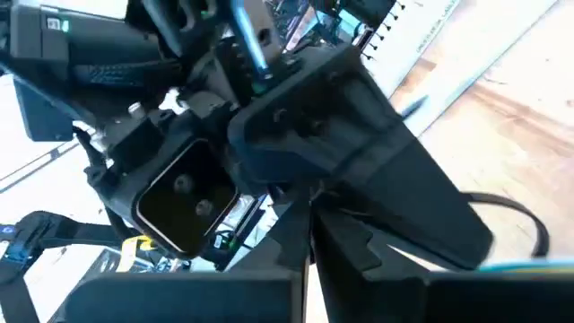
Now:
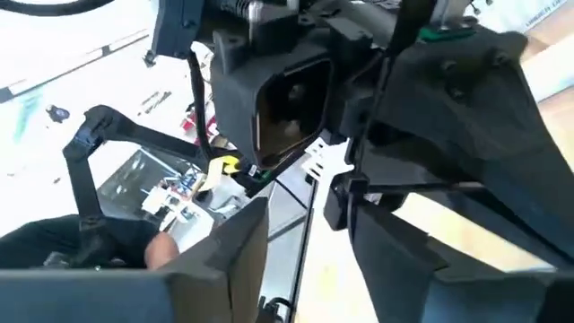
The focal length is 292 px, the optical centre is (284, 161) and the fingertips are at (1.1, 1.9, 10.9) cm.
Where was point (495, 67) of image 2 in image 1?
[336, 86]
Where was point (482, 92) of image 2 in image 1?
[338, 112]
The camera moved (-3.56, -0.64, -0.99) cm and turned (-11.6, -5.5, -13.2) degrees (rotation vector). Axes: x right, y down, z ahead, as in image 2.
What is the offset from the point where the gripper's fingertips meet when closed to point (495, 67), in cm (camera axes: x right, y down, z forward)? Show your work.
Match in image 1: (336, 86)
Lens distortion: small
Corrected for the turn = (336, 86) rotated by (11.6, 5.5, 13.2) degrees = (395, 35)
Shift in x = 395 − 495 = -100 px
Pixels from centre = 395 − 284 = 111 px
Depth = (focal length × move right − pixels from centre × move ahead) / shift = (292 × (-3.56) − 111 × (-0.99)) / (-100) = (-1039.52 − (-109.89)) / (-100) = -929.63 / (-100) = 9.3 cm
Right of the camera = (x − centre x) × depth / focal length = (495 − 284) × 9.3 / 292 = 6.7 cm
Down from the camera = (y − centre y) × depth / focal length = (67 − 161) × 9.3 / 292 = -3.0 cm
From the fingertips = (right, down, depth) − fingertips = (6.7, -3.0, 9.3) − (1.1, 1.9, 10.9) = (5.6, -4.9, -1.6) cm
Between the fingers? no
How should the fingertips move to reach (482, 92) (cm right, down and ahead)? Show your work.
Match in image 1: (338, 112)
Lens distortion: small
Corrected for the turn = (338, 112) rotated by (11.6, 5.5, 13.2) degrees = (389, 65)
Shift in x = 389 − 482 = -93 px
Pixels from centre = 389 − 284 = 105 px
Depth = (focal length × move right − pixels from centre × move ahead) / shift = (292 × (-3.56) − 105 × (-0.99)) / (-93) = (-1039.52 − (-103.95)) / (-93) = -935.57 / (-93) = 10.1 cm
Right of the camera = (x − centre x) × depth / focal length = (482 − 284) × 10.1 / 292 = 6.8 cm
Down from the camera = (y − centre y) × depth / focal length = (92 − 161) × 10.1 / 292 = -2.4 cm
From the fingertips = (right, down, depth) − fingertips = (6.8, -2.4, 10.1) − (1.1, 1.9, 10.9) = (5.7, -4.3, -0.8) cm
Between the fingers? no
